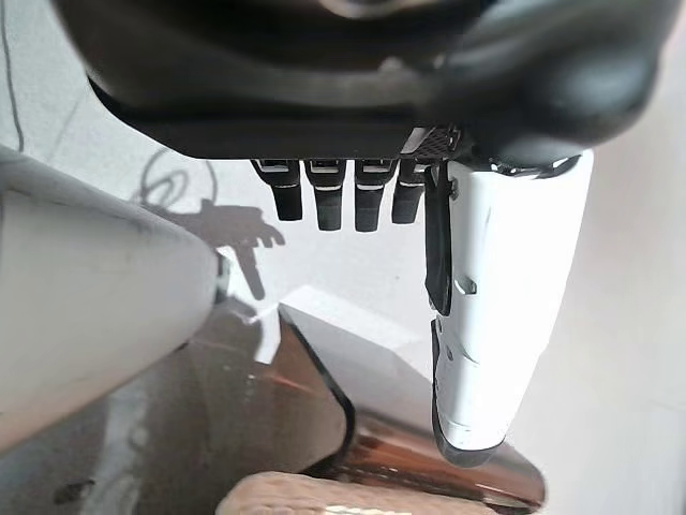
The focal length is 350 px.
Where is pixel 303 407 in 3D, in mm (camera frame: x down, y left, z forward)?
(280, 86, 627)

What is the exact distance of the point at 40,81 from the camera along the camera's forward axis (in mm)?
509

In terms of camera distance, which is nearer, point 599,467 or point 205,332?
point 205,332

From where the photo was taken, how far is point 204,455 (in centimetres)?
54.6

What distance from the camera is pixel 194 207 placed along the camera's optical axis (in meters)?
0.579

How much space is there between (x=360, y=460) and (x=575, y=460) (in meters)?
1.092

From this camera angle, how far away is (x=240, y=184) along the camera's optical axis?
0.616 metres

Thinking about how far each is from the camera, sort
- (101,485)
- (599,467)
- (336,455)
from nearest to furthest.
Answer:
(336,455)
(101,485)
(599,467)

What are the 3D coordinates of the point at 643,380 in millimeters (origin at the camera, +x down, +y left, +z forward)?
(452, -1023, 1213)

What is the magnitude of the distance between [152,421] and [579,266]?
1.208 m

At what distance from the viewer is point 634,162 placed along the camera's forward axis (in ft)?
4.310

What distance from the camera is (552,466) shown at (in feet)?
3.207

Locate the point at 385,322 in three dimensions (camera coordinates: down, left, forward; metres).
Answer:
(0.148, -0.070, 0.725)

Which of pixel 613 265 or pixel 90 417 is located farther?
pixel 613 265

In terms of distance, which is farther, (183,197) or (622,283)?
(622,283)

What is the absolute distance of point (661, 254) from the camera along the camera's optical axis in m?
1.341

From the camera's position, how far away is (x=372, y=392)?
0.349 meters

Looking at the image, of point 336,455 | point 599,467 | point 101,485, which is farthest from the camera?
point 599,467

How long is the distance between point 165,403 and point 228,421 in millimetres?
101

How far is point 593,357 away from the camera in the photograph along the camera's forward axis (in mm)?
1104

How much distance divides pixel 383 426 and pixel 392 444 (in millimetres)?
16

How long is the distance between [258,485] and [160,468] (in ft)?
1.320

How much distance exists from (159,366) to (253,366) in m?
0.142
